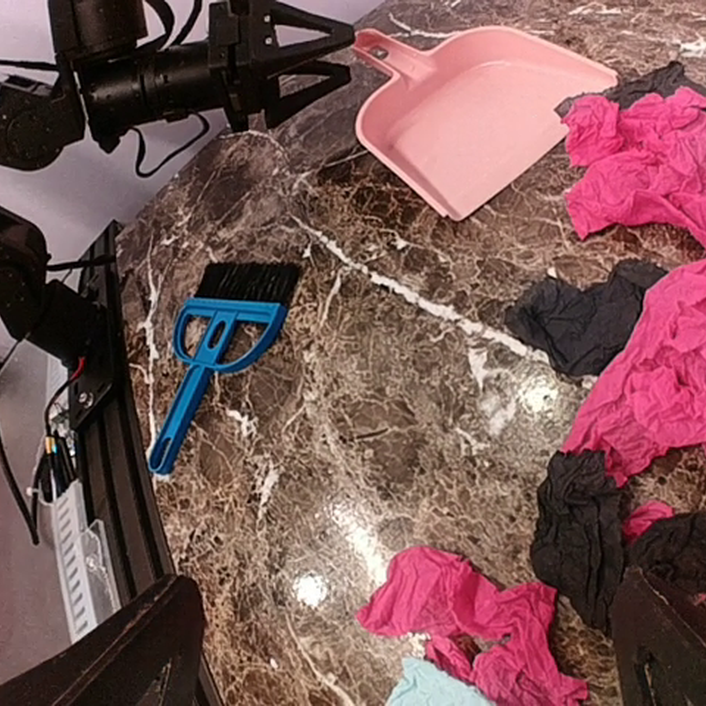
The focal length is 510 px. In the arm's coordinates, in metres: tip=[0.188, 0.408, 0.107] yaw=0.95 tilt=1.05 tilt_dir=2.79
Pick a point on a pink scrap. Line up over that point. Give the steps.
Pink scrap: pixel (434, 594)
Spot straight below the gripper: (509, 614)
Offset right in the picture ~ -0.029 m
Offset up in the picture ~ 0.010 m
Picture right, in the arm's axes = (cos(yaw), sin(yaw)) = (cos(0.95), sin(0.95)) = (0.582, 0.813)
Picture up, in the arm's axes = (-sin(yaw), cos(yaw)) = (-0.813, 0.582)
Move = offset right * picture right + offset up * picture up = -0.029 * (0.582, 0.813) + 0.010 * (-0.813, 0.582) = (-0.025, -0.018) m
Goal = tip + move = (0.188, 0.408) + (-0.025, -0.018) = (0.163, 0.390) m
Length of the move = sqrt((-0.025)**2 + (-0.018)**2) = 0.031 m
Lined up already (within 0.02 m)? 0.031 >= 0.02, so no
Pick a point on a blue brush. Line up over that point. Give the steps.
Blue brush: pixel (237, 294)
Spot straight below the gripper: (509, 614)
Offset right in the picture ~ -0.166 m
Offset up in the picture ~ 0.199 m
Picture right, in the arm's axes = (cos(yaw), sin(yaw)) = (cos(0.95), sin(0.95)) = (0.582, 0.813)
Picture up, in the arm's axes = (-sin(yaw), cos(yaw)) = (-0.813, 0.582)
Move = offset right * picture right + offset up * picture up = -0.166 * (0.582, 0.813) + 0.199 * (-0.813, 0.582) = (-0.258, -0.019) m
Goal = tip + move = (0.188, 0.408) + (-0.258, -0.019) = (-0.070, 0.389) m
Length of the move = sqrt((-0.258)**2 + (-0.019)**2) = 0.259 m
Lined up already (within 0.02 m)? 0.259 >= 0.02, so no
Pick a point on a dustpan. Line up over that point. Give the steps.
Dustpan: pixel (459, 121)
Spot straight below the gripper: (509, 614)
Offset right in the picture ~ -0.001 m
Offset up in the picture ~ 0.292 m
Picture right, in the arm's axes = (cos(yaw), sin(yaw)) = (cos(0.95), sin(0.95)) = (0.582, 0.813)
Picture up, in the arm's axes = (-sin(yaw), cos(yaw)) = (-0.813, 0.582)
Move = offset right * picture right + offset up * picture up = -0.001 * (0.582, 0.813) + 0.292 * (-0.813, 0.582) = (-0.238, 0.169) m
Goal = tip + move = (0.188, 0.408) + (-0.238, 0.169) = (-0.050, 0.577) m
Length of the move = sqrt((-0.238)**2 + 0.169**2) = 0.292 m
Lined up already (within 0.02 m)? 0.292 >= 0.02, so no
